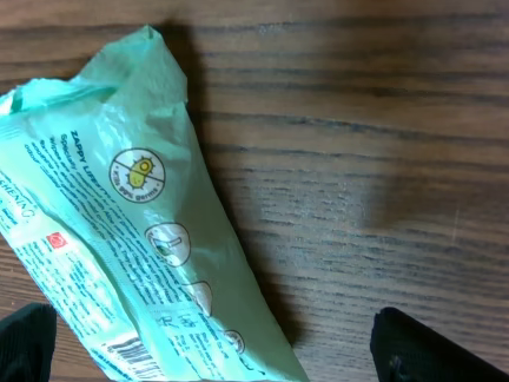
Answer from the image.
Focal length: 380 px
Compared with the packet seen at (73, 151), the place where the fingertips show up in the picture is lower.
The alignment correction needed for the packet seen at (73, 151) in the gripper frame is 3.3 cm left and 4.1 cm up.
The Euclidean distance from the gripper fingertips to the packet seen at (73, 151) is 5.4 cm.
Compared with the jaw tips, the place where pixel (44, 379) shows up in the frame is lower.
